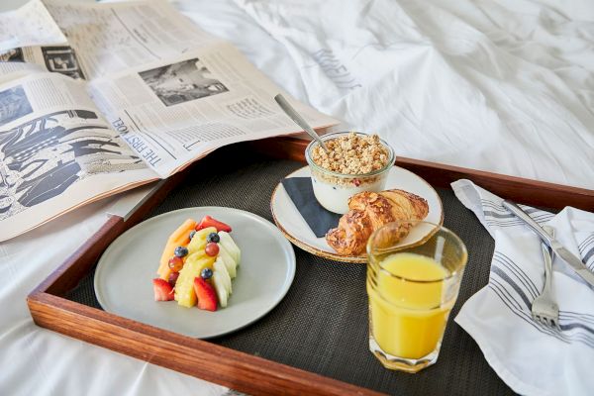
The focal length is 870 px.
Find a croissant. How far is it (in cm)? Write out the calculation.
Pixel: (374, 218)
Opposite edges: (326, 241), (421, 197)
Apparent size = √((421 − 326)² + (241 − 197)²) = 105 px
True size ≈ 11.0 cm
Depth = focal length × true size ÷ apparent size = 870 × 11.0 ÷ 105 = 91.1 cm
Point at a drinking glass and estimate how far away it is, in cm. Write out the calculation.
Pixel: (411, 292)
Opposite edges: (399, 369), (423, 223)
Apparent size = √((423 − 399)² + (369 − 223)²) = 148 px
True size ≈ 13.7 cm
Depth = focal length × true size ÷ apparent size = 870 × 13.7 ÷ 148 = 80.5 cm
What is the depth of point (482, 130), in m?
1.192
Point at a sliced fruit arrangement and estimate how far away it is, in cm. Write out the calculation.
Pixel: (198, 265)
Opposite edges: (179, 304), (220, 222)
Apparent size = √((220 − 179)² + (304 − 222)²) = 92 px
True size ≈ 9.4 cm
Depth = focal length × true size ÷ apparent size = 870 × 9.4 ÷ 92 = 88.9 cm
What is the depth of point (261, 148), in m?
1.148
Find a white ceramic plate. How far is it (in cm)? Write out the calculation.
Pixel: (143, 266)
Opposite edges: (95, 280), (293, 266)
Apparent size = √((293 − 95)² + (280 − 266)²) = 198 px
True size ≈ 20.9 cm
Depth = focal length × true size ÷ apparent size = 870 × 20.9 ÷ 198 = 91.8 cm
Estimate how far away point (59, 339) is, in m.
0.860
